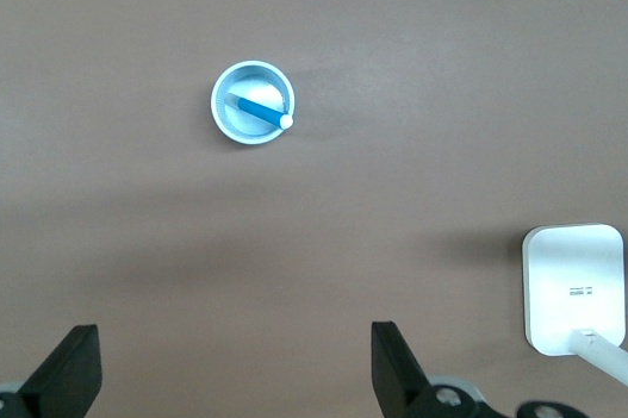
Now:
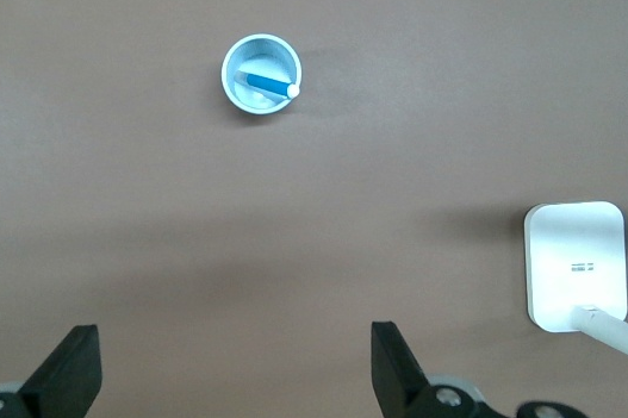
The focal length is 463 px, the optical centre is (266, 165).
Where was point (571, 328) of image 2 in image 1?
[568, 351]
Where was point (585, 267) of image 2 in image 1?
[584, 291]
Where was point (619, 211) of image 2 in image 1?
[618, 234]
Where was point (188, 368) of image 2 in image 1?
[182, 395]
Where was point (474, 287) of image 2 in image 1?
[472, 311]
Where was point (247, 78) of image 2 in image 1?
[238, 101]
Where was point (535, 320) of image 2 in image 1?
[532, 343]
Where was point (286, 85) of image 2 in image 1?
[279, 114]
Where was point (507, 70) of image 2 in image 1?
[506, 91]
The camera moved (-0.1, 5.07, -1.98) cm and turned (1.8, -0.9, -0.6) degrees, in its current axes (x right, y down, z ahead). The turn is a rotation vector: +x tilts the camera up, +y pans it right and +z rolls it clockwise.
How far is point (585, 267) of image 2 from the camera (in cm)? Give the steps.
In image 1: (584, 291)
Lens distortion: small
With the camera's turn undone = (584, 291) rotated by (-1.8, 0.9, 0.6) degrees = (596, 312)
Shift in y = 312 - 267 = 45 px
Pixels from centre = 312 - 165 = 147 px
Depth = (focal length · move down - pixels from centre · move ahead) / shift = (463 · 5.07 - 147 · (-1.98)) / 45 = (2347.41 - (-291.06)) / 45 = 2638.47 / 45 = 58.6 cm
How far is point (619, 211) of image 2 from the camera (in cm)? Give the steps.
In image 1: (618, 234)
Lens distortion: small
With the camera's turn undone = (618, 234) rotated by (-1.8, 0.9, 0.6) degrees = (631, 254)
Shift in y = 254 - 211 = 43 px
Pixels from centre = 254 - 165 = 89 px
Depth = (focal length · move down - pixels from centre · move ahead) / shift = (463 · 5.07 - 89 · (-1.98)) / 43 = (2347.41 - (-176.22)) / 43 = 2523.63 / 43 = 58.7 cm
